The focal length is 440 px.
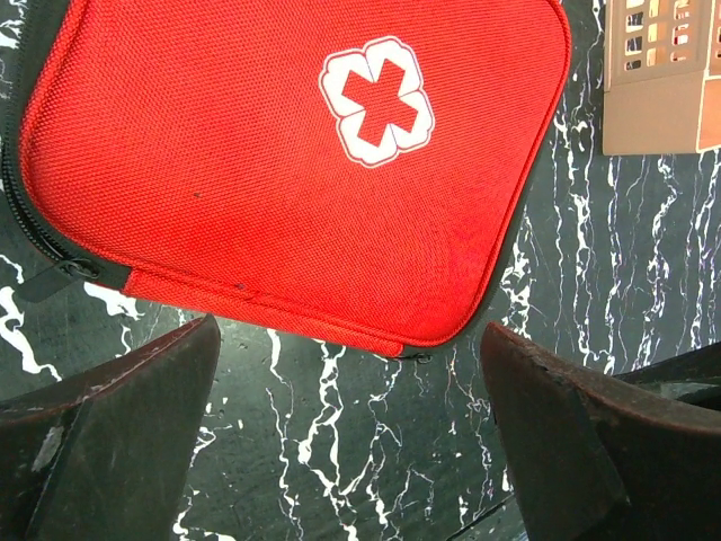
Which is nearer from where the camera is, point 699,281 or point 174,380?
point 174,380

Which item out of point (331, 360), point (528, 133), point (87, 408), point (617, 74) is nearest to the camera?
point (87, 408)

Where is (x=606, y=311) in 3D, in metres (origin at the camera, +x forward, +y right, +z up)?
(0.531, 0.307, -0.046)

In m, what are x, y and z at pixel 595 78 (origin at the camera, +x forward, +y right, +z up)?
(0.440, 0.244, 0.196)

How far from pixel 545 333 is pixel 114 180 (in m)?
0.445

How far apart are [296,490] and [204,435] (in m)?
0.099

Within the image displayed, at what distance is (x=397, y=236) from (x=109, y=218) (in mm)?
135

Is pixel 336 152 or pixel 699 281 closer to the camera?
pixel 336 152

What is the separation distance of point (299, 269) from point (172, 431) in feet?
0.376

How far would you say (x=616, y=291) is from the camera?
0.534 m

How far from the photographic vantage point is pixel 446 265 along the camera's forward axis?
0.857 ft

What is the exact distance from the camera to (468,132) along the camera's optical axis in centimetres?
24.0

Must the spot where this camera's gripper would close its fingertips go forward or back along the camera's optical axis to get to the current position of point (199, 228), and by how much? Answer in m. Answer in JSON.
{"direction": "forward", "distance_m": 0.041}

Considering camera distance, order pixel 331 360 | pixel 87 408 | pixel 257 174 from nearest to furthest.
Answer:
pixel 87 408
pixel 257 174
pixel 331 360

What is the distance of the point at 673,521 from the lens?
0.063m

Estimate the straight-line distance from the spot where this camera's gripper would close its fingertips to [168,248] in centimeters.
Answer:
9.1

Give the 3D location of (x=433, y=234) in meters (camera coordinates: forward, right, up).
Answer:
(0.248, 0.045, 0.022)

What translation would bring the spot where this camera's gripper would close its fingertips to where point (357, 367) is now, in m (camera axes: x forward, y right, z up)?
(0.215, 0.006, -0.059)

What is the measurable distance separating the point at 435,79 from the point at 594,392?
0.183m

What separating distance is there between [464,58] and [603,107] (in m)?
0.308

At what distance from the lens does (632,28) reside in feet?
1.357

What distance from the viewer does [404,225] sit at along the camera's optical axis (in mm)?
236

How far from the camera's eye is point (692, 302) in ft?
2.101

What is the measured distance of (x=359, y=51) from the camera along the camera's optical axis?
7.83 inches

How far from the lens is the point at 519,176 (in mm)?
277

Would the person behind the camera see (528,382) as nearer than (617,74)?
Yes

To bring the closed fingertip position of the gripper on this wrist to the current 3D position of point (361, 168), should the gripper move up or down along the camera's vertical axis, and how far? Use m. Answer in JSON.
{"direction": "up", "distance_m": 0.069}
